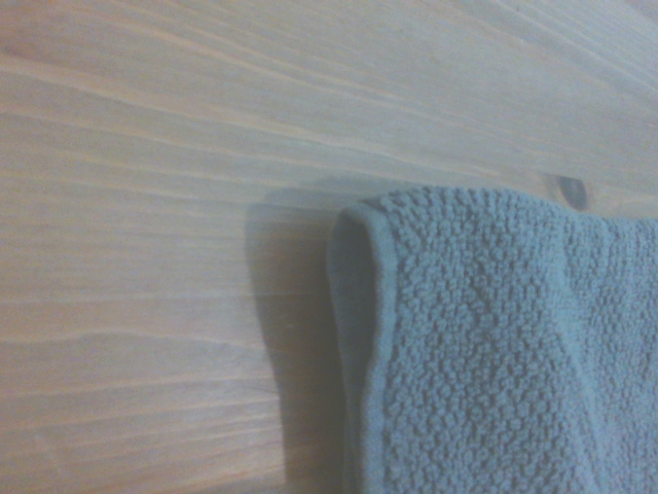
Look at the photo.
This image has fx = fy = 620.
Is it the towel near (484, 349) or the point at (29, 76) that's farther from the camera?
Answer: The towel near (484, 349).
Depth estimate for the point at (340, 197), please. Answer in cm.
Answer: 18.1 cm.
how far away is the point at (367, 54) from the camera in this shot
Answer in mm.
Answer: 195 mm.
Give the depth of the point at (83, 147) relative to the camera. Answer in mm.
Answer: 131 mm.
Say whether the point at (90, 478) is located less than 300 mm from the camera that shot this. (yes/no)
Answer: Yes.
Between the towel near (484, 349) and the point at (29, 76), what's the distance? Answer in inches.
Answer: 4.9 in.
